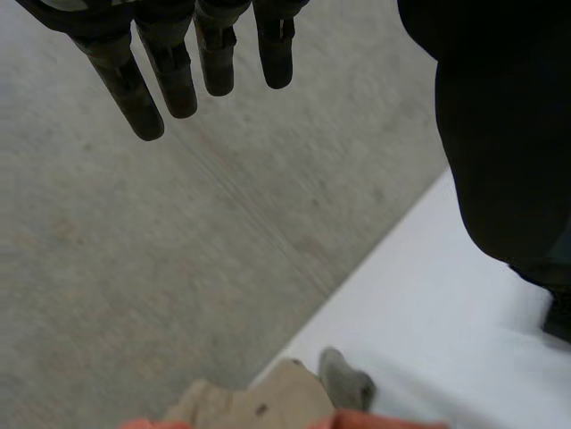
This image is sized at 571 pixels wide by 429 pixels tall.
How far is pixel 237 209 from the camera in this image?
63.8 cm

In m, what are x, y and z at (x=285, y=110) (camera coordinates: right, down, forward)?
(-0.001, -0.207, 0.676)

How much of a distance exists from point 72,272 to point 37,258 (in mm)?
55

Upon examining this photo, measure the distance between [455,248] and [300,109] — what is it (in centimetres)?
38.6

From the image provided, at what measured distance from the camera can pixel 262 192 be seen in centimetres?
65.3

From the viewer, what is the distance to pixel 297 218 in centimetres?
66.6

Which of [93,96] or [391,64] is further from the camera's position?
[391,64]

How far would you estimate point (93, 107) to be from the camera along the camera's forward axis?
589 mm

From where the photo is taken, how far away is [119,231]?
0.584m

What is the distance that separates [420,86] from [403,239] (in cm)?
35.7

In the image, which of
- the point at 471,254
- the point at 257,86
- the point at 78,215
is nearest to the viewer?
the point at 471,254

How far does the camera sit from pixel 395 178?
72.7 centimetres

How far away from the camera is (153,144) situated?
61.0 cm

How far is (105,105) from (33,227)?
23.0 cm

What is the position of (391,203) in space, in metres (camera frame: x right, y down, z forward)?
(0.215, -0.029, 0.719)

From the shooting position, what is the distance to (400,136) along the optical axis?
737 mm

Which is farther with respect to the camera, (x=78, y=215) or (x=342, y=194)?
(x=342, y=194)
